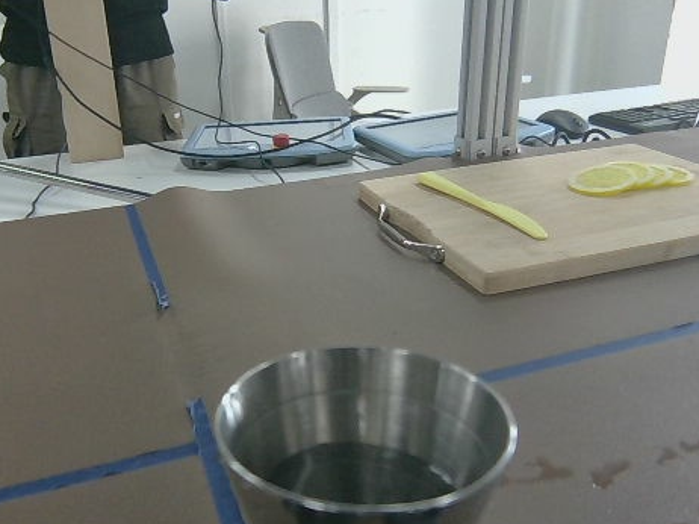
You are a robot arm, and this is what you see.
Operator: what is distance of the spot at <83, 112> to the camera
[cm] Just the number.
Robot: 119.3
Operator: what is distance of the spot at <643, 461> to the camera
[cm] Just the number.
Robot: 34.0
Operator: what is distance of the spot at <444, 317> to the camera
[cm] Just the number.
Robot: 47.1
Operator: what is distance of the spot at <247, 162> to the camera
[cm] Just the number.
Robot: 115.2
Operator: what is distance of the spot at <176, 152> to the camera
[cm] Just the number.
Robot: 114.9
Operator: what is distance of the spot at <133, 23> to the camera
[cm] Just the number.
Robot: 154.2
